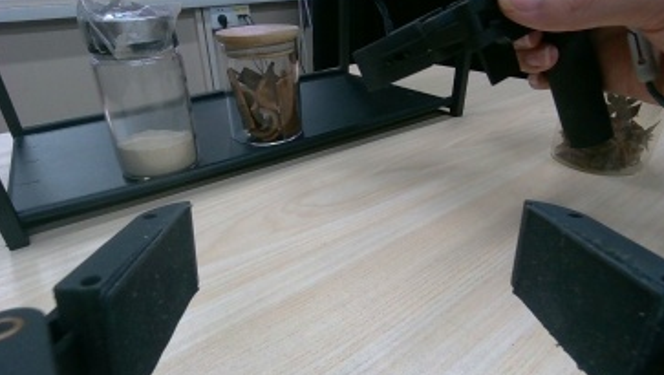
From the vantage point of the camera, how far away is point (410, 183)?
288 millimetres

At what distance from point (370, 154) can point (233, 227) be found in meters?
0.143

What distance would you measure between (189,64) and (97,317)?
1.763m

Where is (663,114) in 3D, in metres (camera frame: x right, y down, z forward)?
(0.224, -0.049, 0.273)

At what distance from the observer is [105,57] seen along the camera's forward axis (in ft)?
0.779

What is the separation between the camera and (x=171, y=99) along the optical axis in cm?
26.2

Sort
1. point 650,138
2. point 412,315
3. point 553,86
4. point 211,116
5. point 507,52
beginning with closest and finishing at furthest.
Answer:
point 412,315
point 507,52
point 553,86
point 650,138
point 211,116

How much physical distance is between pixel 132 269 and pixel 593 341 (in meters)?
0.081

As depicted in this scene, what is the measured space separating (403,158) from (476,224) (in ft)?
0.337

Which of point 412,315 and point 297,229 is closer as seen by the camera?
point 412,315

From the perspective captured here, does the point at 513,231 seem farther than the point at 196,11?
No

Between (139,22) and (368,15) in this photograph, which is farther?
(368,15)

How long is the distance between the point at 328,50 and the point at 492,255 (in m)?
1.431

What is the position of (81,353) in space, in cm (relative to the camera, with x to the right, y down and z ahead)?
(-4.1, 2.7, 6.3)

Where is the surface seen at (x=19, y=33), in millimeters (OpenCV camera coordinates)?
(-1034, -508, 1279)

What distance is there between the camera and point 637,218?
24.2cm

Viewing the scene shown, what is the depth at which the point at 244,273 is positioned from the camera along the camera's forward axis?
0.203 m

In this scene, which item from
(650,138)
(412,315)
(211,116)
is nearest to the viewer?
(412,315)

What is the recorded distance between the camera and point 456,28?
178mm

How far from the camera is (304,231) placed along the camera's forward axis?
0.236 meters

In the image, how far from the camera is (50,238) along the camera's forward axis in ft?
0.766

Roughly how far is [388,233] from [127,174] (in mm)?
190

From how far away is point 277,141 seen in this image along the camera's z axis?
0.335m
